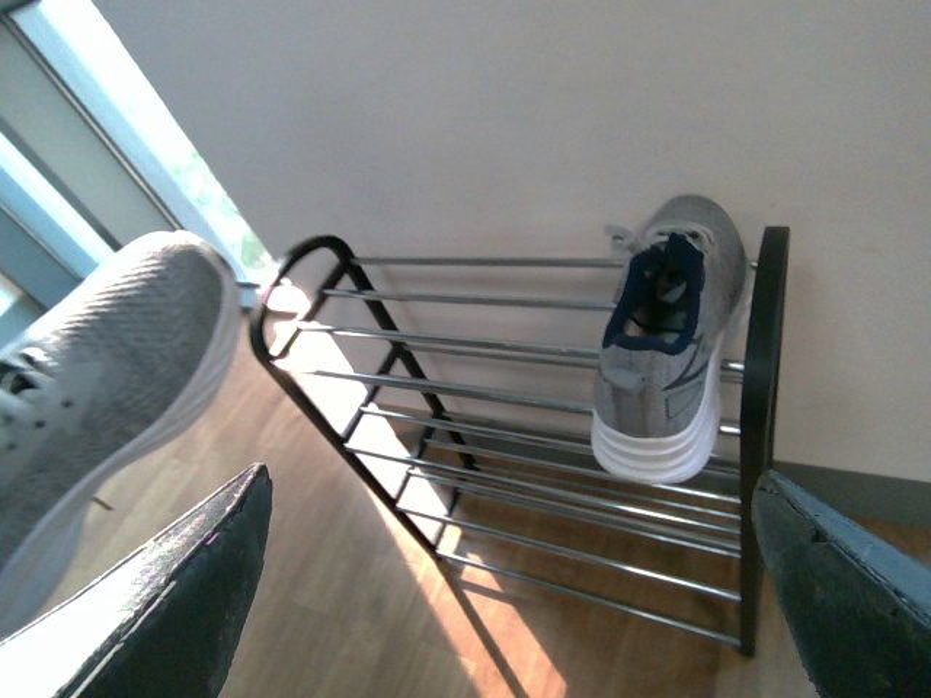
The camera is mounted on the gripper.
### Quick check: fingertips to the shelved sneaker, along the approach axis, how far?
The along-axis distance from the fingertips to the shelved sneaker works out to 219 millimeters.

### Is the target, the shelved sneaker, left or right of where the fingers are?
The side of the gripper that the shelved sneaker is on is the right.

